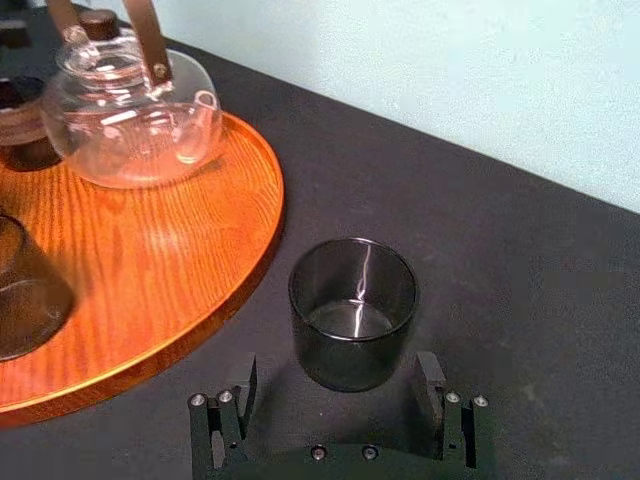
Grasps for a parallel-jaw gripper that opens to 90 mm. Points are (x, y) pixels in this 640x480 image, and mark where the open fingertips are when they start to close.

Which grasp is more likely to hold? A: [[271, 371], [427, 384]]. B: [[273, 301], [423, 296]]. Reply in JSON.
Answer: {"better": "B", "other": "slips"}

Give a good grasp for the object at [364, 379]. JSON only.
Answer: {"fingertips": [[272, 306], [430, 322]]}

